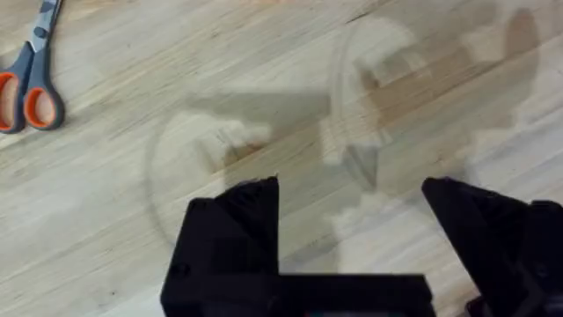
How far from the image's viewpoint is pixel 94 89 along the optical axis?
1.240ft

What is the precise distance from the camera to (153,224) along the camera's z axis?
15.56 inches

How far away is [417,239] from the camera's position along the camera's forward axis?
427mm

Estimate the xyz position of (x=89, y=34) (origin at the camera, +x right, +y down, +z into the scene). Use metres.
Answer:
(-0.221, -0.148, 0.373)

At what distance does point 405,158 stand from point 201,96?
10.63 inches

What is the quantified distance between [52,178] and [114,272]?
136 mm

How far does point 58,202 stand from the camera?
0.384m

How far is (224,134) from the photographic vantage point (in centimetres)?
39.5

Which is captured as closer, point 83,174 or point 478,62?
point 83,174

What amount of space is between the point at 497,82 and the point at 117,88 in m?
0.480

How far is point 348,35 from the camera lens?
1.309ft

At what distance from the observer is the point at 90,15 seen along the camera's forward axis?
37.2cm

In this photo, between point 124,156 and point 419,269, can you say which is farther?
point 419,269

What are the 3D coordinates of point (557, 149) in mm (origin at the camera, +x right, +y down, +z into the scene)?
(378, -17, 435)

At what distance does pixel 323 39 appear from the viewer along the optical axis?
397mm

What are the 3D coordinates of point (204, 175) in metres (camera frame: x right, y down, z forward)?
(-0.092, 0.017, 0.396)

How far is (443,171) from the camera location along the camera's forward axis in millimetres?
423

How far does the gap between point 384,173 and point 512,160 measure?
178mm

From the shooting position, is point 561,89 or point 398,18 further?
point 561,89

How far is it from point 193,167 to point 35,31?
23.1 centimetres

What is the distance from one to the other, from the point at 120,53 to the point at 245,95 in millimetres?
155
